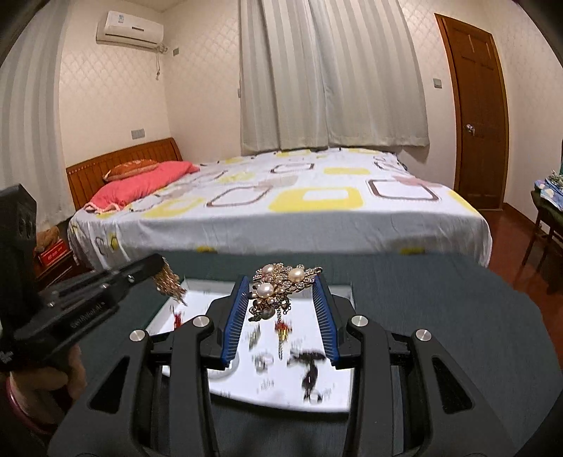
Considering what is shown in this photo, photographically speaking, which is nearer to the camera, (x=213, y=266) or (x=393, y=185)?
(x=213, y=266)

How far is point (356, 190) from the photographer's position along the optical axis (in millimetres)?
642

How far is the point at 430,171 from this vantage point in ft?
5.233

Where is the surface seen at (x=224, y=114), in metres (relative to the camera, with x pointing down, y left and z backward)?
(-1.087, 0.545, -1.846)

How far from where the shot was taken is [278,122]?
1.702 meters

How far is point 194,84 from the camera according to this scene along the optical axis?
5.740 ft

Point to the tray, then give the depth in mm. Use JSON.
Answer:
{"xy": [337, 397], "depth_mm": 193}

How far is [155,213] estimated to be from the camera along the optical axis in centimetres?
75.9

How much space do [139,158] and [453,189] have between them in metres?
2.993

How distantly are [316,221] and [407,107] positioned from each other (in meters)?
1.611

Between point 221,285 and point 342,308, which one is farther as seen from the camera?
point 221,285

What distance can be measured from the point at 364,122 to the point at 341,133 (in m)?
0.225

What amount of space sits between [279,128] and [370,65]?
97.6cm

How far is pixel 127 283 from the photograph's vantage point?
0.125 m

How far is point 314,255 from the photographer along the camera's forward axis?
0.523 metres

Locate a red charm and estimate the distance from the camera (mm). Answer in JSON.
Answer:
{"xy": [283, 330], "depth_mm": 305}

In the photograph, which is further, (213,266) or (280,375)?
(213,266)

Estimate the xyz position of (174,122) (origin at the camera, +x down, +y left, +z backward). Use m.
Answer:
(-1.149, 1.166, -1.972)

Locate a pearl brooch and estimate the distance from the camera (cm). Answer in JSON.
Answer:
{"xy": [281, 285], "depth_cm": 12.4}

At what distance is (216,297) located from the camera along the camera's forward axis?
1.281 feet
